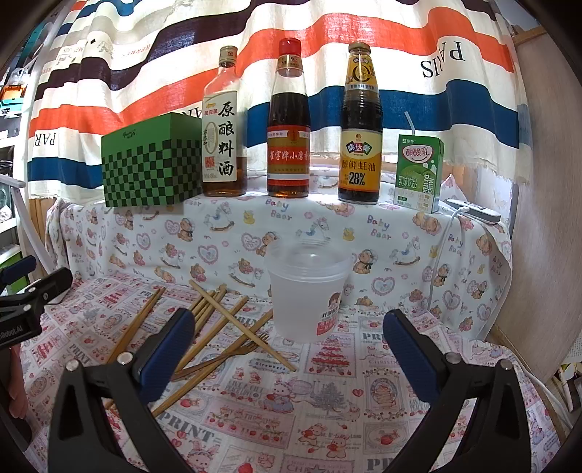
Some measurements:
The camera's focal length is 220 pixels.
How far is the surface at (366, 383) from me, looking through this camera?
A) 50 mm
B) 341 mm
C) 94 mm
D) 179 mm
D
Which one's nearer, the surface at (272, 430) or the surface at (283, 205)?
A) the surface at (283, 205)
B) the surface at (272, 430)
B
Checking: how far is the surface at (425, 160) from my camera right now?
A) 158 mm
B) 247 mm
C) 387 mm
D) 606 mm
B
